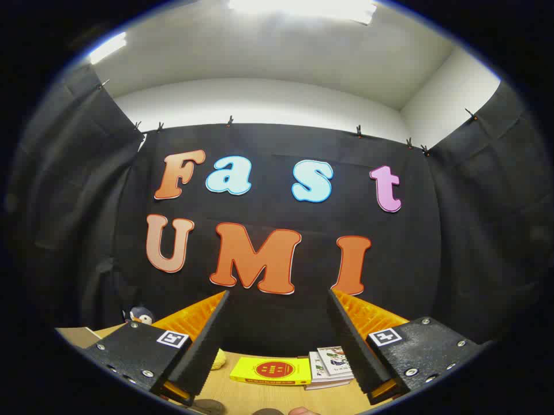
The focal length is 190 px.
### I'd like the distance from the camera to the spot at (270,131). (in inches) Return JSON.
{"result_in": 41.7}

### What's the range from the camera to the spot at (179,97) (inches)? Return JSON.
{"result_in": 73.1}

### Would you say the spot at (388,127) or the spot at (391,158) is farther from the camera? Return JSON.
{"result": "spot at (388,127)"}

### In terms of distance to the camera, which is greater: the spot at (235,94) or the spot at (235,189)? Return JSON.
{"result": "spot at (235,94)"}

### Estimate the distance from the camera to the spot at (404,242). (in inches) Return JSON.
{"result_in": 31.1}

